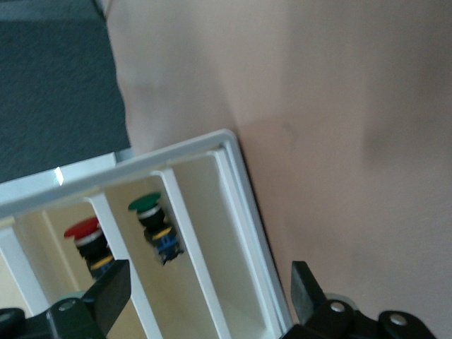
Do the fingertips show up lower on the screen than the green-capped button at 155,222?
Yes.

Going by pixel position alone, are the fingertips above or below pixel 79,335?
Above.

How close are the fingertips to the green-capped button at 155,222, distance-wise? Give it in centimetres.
16.4 cm.

